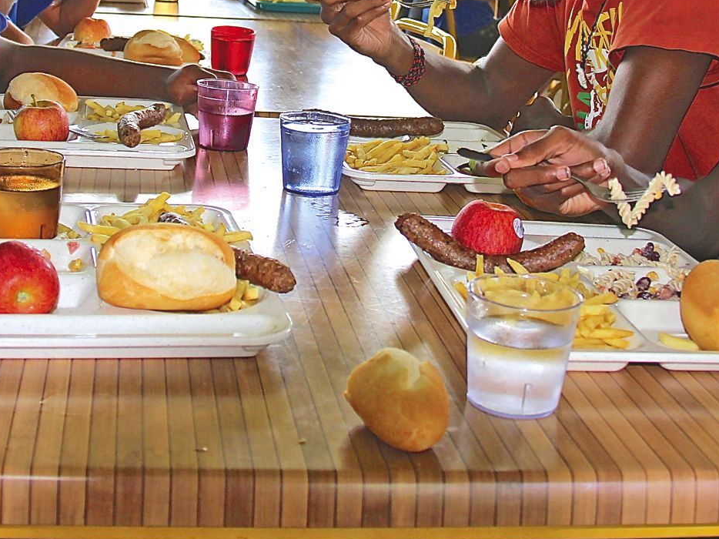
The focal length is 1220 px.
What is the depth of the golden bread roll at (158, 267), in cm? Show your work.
Edges: (96, 268), (236, 268)
Physical span ≈ 16.1 cm
Span in the image = 236 - 96 = 140 px
Distance from the camera = focal length × physical span / span in the image = 1220 × 16.1 / 140 = 140.3 cm
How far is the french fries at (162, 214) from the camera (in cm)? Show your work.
Edges: (72, 229), (246, 230)
Physical span ≈ 25.0 cm
Span in the image = √((246 - 72)² + (230 - 229)²) = 174 px
Distance from the camera = focal length × physical span / span in the image = 1220 × 25.0 / 174 = 175.3 cm
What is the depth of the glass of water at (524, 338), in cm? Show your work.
Edges: (524, 274), (524, 418)
Physical span ≈ 15.0 cm
Span in the image = 418 - 274 = 144 px
Distance from the camera = focal length × physical span / span in the image = 1220 × 15.0 / 144 = 127.1 cm
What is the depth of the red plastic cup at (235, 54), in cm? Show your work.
Edges: (235, 26), (235, 77)
Physical span ≈ 12.8 cm
Span in the image = 77 - 26 = 51 px
Distance from the camera = focal length × physical span / span in the image = 1220 × 12.8 / 51 = 306.2 cm
